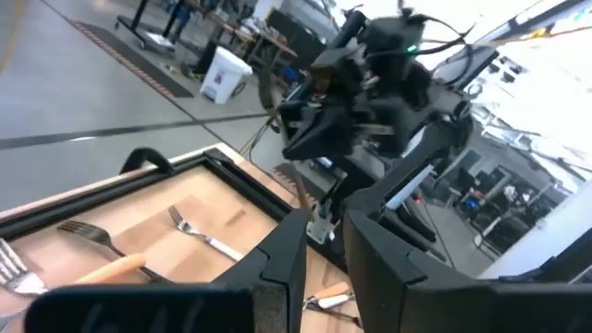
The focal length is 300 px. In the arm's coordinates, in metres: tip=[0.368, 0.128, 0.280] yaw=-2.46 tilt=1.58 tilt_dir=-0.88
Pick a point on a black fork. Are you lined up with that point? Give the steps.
Black fork: pixel (95, 234)
Spot straight below the gripper: below the picture
Gap right in the picture ≈ -0.144 m
Gap up in the picture ≈ 0.226 m
Picture right, in the arm's axes = (cos(yaw), sin(yaw)) = (cos(-2.46), sin(-2.46)) = (-0.777, -0.630)
Picture up, in the arm's axes = (-sin(yaw), cos(yaw)) = (0.630, -0.777)
Move = gap right × picture right + gap up × picture up = -0.144 × (-0.777, -0.630) + 0.226 × (0.630, -0.777) = (0.254, -0.085) m
New position = tip + move = (0.368, 0.128) + (0.254, -0.085) = (0.622, 0.043) m
Length of the move = √(0.254² + (-0.085)²) = 0.268 m
Lined up (within 0.02 m)? 0.268 ≥ 0.02, so no
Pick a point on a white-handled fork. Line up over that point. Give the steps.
White-handled fork: pixel (183, 227)
Spot straight below the gripper: below the picture
Gap right in the picture ≈ -0.061 m
Gap up in the picture ≈ 0.331 m
Picture right, in the arm's axes = (cos(yaw), sin(yaw)) = (cos(-2.46), sin(-2.46)) = (-0.777, -0.630)
Picture up, in the arm's axes = (-sin(yaw), cos(yaw)) = (0.630, -0.777)
Move = gap right × picture right + gap up × picture up = -0.061 × (-0.777, -0.630) + 0.331 × (0.630, -0.777) = (0.256, -0.219) m
New position = tip + move = (0.368, 0.128) + (0.256, -0.219) = (0.624, -0.091) m
Length of the move = √(0.256² + (-0.219)²) = 0.337 m
Lined up to begin with (within 0.02 m)? 0.337 ≥ 0.02, so no
